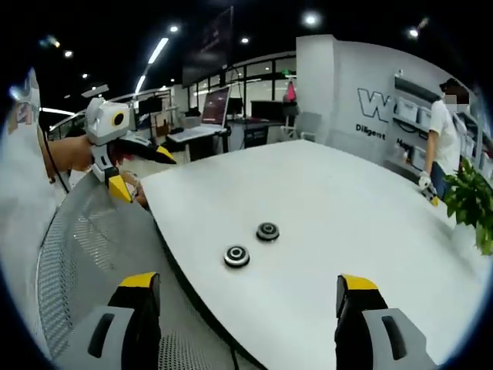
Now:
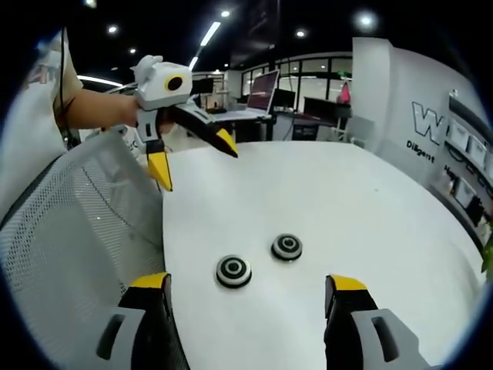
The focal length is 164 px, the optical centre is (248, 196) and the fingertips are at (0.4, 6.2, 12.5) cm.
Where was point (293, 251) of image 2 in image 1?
[273, 233]
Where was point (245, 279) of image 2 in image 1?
[246, 259]
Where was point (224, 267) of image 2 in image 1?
[229, 253]
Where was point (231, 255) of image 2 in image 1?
[232, 245]
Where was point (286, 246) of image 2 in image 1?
[267, 230]
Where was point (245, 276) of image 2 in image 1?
[245, 257]
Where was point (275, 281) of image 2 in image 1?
[267, 257]
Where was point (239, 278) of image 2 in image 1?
[241, 260]
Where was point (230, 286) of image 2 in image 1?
[236, 266]
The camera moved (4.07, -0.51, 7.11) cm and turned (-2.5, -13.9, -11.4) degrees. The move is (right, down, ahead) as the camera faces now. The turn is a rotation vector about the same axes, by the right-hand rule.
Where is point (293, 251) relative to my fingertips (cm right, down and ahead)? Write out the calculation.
Match in image 1: (273, 233)
Lens distortion: too large to triangulate
Depth by eye ≈ 20.5 cm
Right of the camera ≈ 6.1 cm
Down from the camera ≈ 7.5 cm
Offset = (right, down, depth) - fingertips = (6.1, 7.5, 20.5) - (0.4, 6.2, 12.5) = (5.7, 1.3, 8.0) cm
Would closing now pinch that exact spot? no
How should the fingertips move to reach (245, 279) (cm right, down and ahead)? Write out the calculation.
Match in image 1: (246, 259)
Lens distortion: small
With the camera's turn undone = (246, 259) rotated by (2.5, 13.9, 11.4) degrees = (274, 254)
Disparity in x = 274 - 245 = 29 px
Pixels from centre = 274 - 248 = 26 px
Depth = (focal length × move right - pixels from centre × move ahead) / disparity = (164 × 4.07 - 26 × 7.11) / 29 = (667.48 - 184.86) / 29 = 482.62 / 29 = 16.6 cm
Right of the camera ≈ -0.3 cm
Down from the camera ≈ 9.3 cm
Offset = (right, down, depth) - fingertips = (-0.3, 9.3, 16.6) - (0.4, 6.2, 12.5) = (-0.7, 3.1, 4.1) cm
Would closing now pinch that exact spot? no
